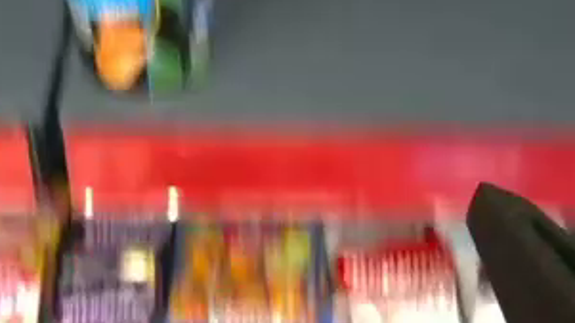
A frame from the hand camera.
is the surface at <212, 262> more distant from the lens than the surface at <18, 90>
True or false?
true

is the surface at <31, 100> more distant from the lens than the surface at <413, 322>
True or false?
false

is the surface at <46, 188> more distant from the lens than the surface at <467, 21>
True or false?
false

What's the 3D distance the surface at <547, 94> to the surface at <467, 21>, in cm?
6.0

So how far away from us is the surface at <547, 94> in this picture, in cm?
33.4

